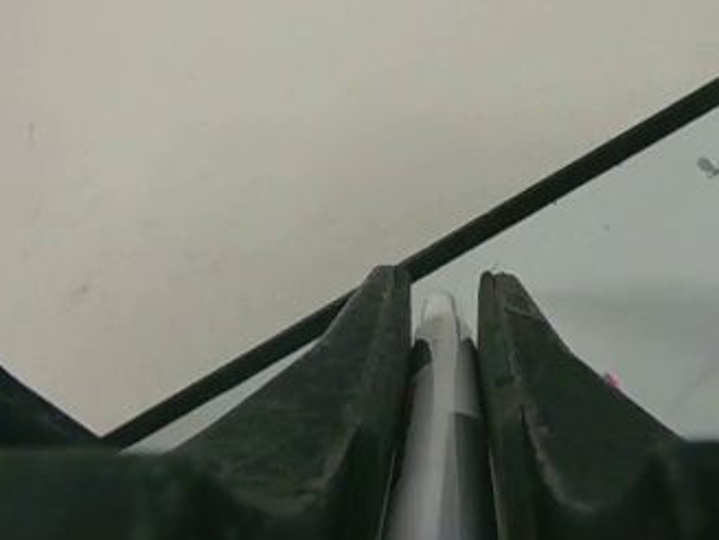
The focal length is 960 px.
Looking at this photo, is the point at 459,141 farther from the camera than the point at 318,356? Reply YES or NO. YES.
What distance is the point at 522,420 from the camera at? Tell me briefly. I'd say 8.7 centimeters.
What's the z-distance of the point at 652,244 from the camera? Tell me briefly. The camera is 21.8 centimeters from the point at 652,244.
At what distance from the camera does the point at 408,178 appear? Tell me briefly. It's 46.4 centimeters away.
